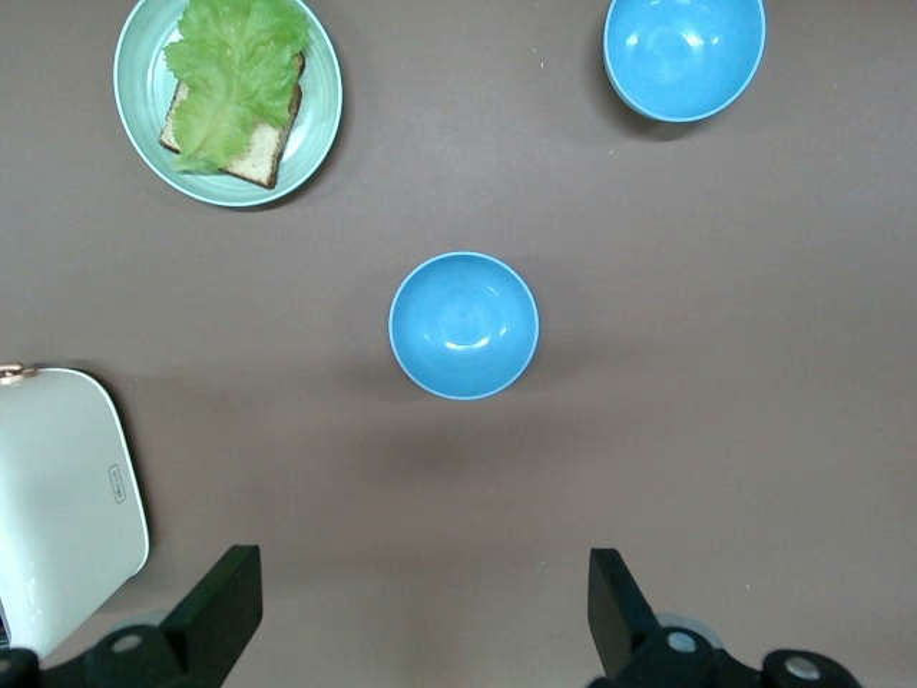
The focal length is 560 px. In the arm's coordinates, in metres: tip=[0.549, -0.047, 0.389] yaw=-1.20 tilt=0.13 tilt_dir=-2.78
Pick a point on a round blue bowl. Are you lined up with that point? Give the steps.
Round blue bowl: at (464, 324)
Where the gripper would land: (452, 329)
Gap right in the picture: about 0.013 m
Gap up in the picture: about 0.005 m
Picture right, in the arm's axes = (cos(yaw), sin(yaw)) = (cos(-1.20), sin(-1.20)) = (0.362, -0.932)
Picture up, in the arm's axes = (-sin(yaw), cos(yaw)) = (0.932, 0.362)
Move = gap right * picture right + gap up * picture up = 0.013 * (0.362, -0.932) + 0.005 * (0.932, 0.362) = (0.009, -0.010) m
New position = tip + move = (0.549, -0.047) + (0.009, -0.010) = (0.558, -0.057) m
Distance to move = sqrt(0.009^2 + (-0.010)^2) = 0.013 m
Lined up (within 0.02 m)? 0.013 < 0.02, so yes
